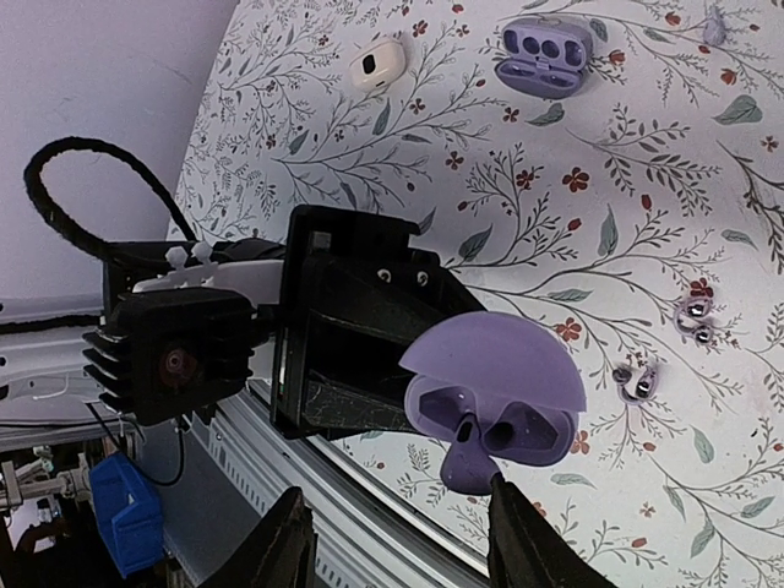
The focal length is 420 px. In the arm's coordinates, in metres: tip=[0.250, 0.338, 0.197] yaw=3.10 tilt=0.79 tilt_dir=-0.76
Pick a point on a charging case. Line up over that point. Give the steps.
Charging case: at (551, 52)
Going straight down, the gripper lands at: (577, 380)
Error right in the picture ≈ 0.007 m (measured parallel to the ground, though from here the point appears left of the landing spot)
Error up in the picture ≈ 0.212 m
Picture right, in the arm's axes = (cos(yaw), sin(yaw)) = (cos(3.10), sin(3.10)) = (-0.999, 0.042)
Picture up, in the arm's axes = (-sin(yaw), cos(yaw)) = (-0.042, -0.999)
Move = error right · picture right + error up · picture up = 0.007 · (-0.999, 0.042) + 0.212 · (-0.042, -0.999) = (-0.016, -0.211) m
Goal = tip + move = (0.250, 0.338) + (-0.016, -0.211) = (0.234, 0.127) m
Distance to move = √((-0.016)² + (-0.211)²) = 0.212 m
Already lined up (within 0.02 m)? 0.212 ≥ 0.02, so no
